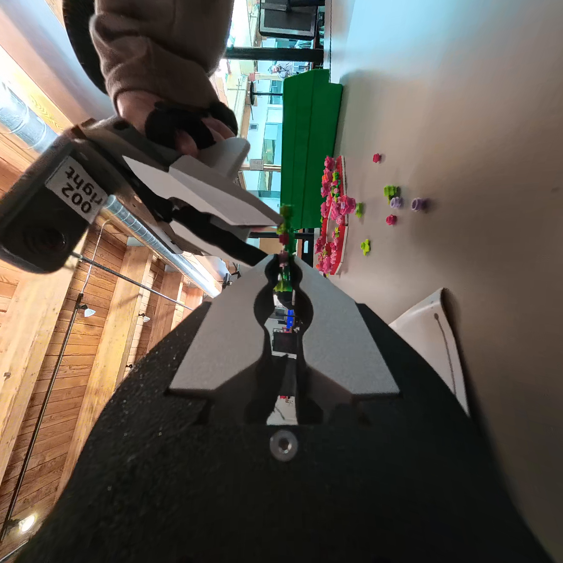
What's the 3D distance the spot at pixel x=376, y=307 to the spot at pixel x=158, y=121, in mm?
208 mm or so.
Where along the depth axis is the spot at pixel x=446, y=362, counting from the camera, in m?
Maybe 0.105 m.
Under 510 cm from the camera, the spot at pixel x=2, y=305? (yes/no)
yes
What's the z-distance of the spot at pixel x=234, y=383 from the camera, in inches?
2.6 in.
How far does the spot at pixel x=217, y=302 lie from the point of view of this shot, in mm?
Around 95 mm.
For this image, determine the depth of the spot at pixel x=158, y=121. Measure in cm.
Its depth is about 15.8 cm.
